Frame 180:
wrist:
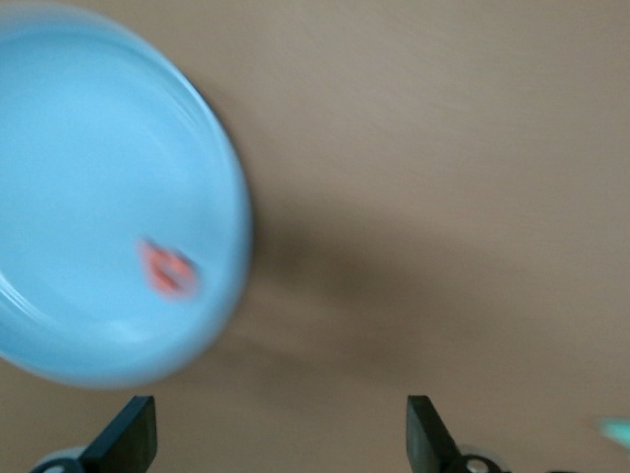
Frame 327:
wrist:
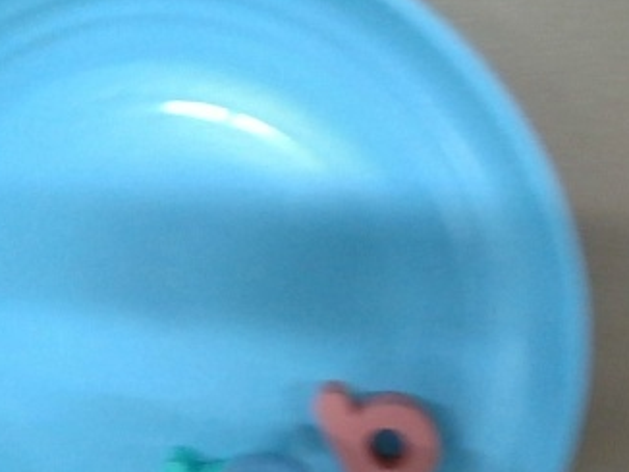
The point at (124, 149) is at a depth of 18 cm.
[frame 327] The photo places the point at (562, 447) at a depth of 17 cm.
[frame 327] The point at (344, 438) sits 19 cm from the camera.
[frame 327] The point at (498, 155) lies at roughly 17 cm from the camera.
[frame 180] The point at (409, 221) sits 24 cm from the camera.
